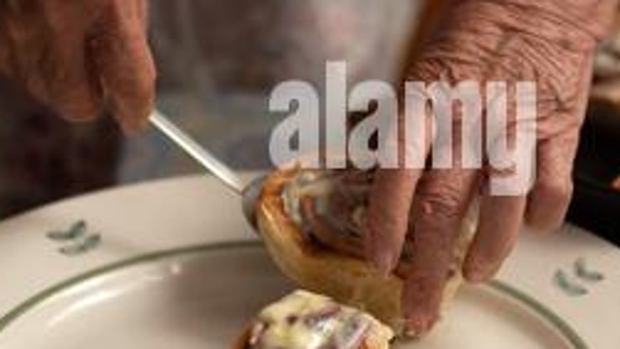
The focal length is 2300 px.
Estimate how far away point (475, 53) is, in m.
0.81
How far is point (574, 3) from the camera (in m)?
0.83
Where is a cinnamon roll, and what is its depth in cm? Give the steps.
Pixel: (337, 241)
Opposite edges: (265, 186), (443, 308)
Apparent span = √((443 - 265)² + (308 - 186)²) = 216 px
Actual span ≈ 7.6 cm
Depth = focal length · actual span / apparent span = 2300 · 7.6 / 216 = 80.9 cm
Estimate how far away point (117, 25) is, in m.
0.79
